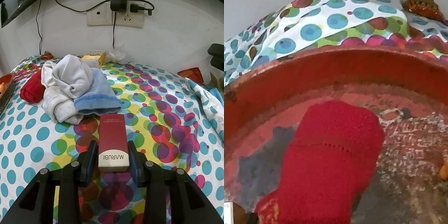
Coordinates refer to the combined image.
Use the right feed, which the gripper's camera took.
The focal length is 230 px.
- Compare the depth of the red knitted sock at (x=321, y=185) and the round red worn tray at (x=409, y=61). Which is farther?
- the round red worn tray
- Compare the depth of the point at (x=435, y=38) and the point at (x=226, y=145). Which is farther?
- the point at (x=435, y=38)
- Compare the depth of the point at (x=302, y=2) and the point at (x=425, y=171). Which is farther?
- the point at (x=302, y=2)
